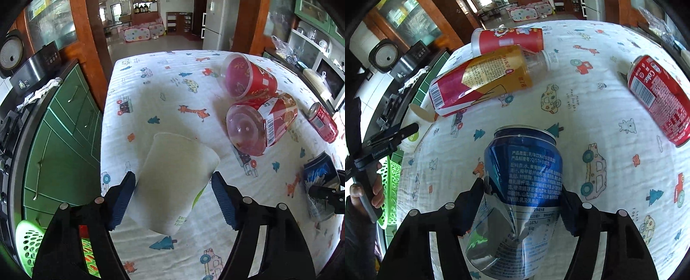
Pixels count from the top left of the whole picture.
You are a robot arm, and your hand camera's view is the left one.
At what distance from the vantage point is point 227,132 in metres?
0.194

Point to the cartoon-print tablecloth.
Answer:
[150,90]

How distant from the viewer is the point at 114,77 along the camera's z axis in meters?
0.283

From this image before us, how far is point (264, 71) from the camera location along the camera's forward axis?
187 mm

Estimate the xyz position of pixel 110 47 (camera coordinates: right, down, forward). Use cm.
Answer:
(-172.0, -247.8, 266.8)

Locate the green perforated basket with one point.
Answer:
[28,241]

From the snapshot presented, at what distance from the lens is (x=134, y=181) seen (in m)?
0.108

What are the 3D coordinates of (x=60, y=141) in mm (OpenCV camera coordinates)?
(-491, 9, 424)

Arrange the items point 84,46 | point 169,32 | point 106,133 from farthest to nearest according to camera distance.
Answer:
point 169,32
point 84,46
point 106,133

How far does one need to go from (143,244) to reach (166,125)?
0.167 meters

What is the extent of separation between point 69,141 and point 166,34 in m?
4.059

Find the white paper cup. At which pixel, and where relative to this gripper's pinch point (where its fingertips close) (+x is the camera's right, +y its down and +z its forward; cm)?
(175, 183), offset (0.2, -0.1, -3.2)

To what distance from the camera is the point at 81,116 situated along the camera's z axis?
62.7 centimetres

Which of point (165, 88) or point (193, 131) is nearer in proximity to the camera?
point (193, 131)

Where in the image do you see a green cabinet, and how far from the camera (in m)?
(64, 133), 0.458 m

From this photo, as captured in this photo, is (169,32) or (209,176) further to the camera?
(169,32)

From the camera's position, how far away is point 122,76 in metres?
0.282

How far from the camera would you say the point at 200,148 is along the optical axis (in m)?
0.109

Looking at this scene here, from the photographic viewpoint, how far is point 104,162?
0.168 metres

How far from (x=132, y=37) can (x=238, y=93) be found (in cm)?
376.6

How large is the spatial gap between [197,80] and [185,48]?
273.5 cm
